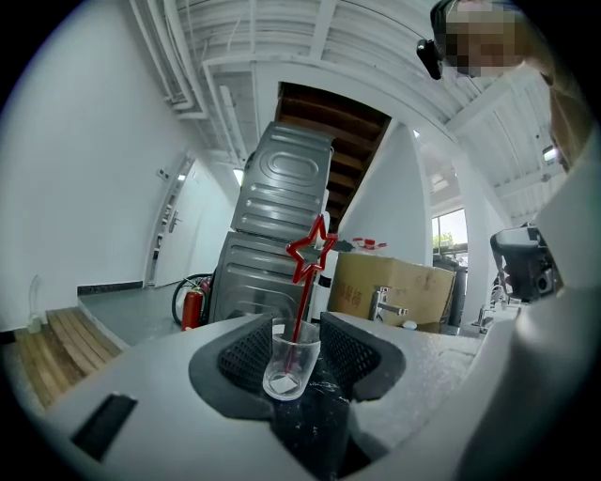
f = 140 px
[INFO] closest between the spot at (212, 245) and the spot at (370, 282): The spot at (370, 282).
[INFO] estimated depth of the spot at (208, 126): 1.55m.
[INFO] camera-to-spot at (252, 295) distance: 0.67m.
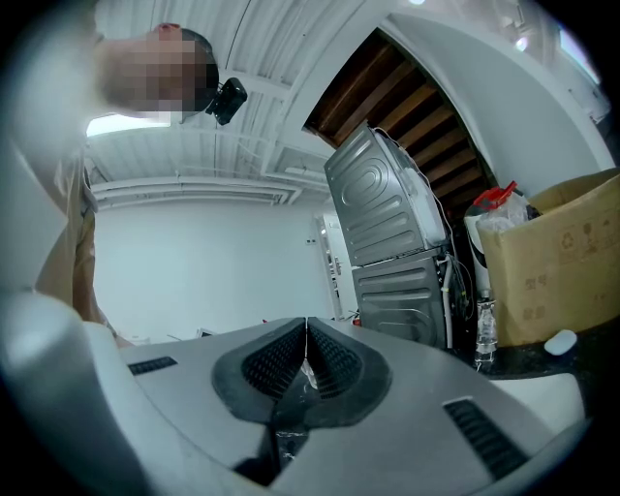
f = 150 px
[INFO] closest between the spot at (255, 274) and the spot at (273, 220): The spot at (255, 274).
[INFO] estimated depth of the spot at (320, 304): 2.40m.
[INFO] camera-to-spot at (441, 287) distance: 0.50m.
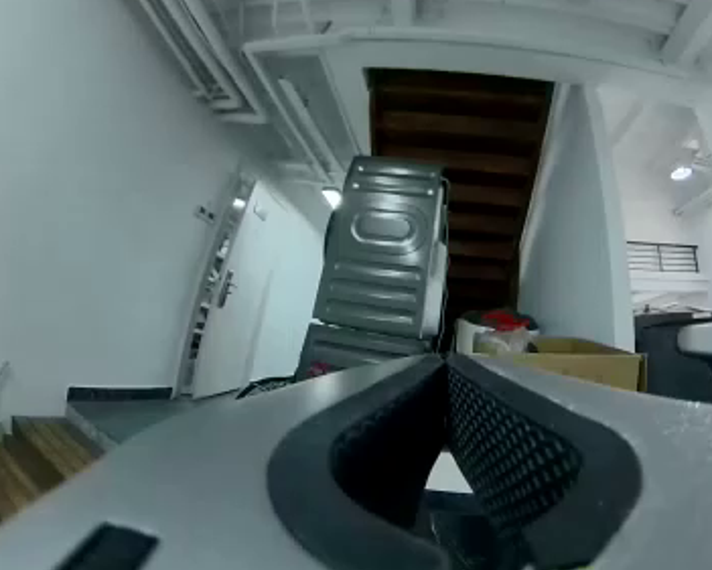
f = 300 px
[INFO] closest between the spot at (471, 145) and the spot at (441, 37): The spot at (441, 37).
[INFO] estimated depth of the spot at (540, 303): 2.06m.
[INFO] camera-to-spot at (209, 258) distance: 2.69m.
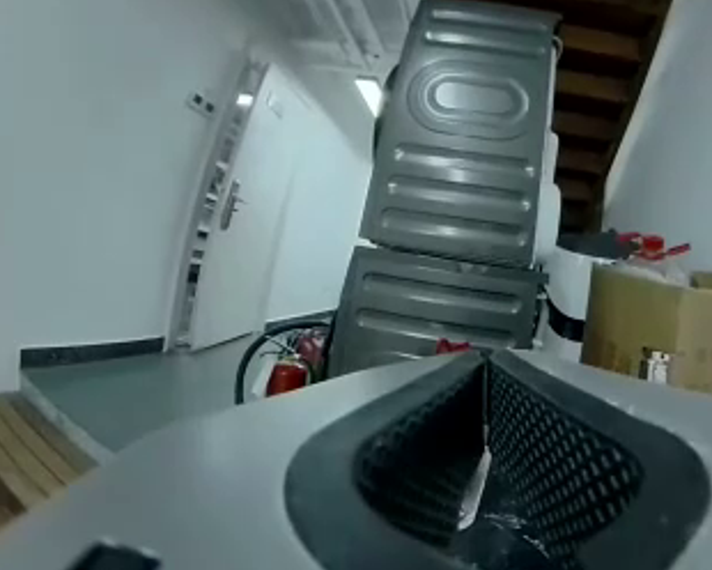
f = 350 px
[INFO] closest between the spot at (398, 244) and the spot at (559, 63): The spot at (398, 244).
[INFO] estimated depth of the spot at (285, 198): 2.98m.
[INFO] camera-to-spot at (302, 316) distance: 3.67m.
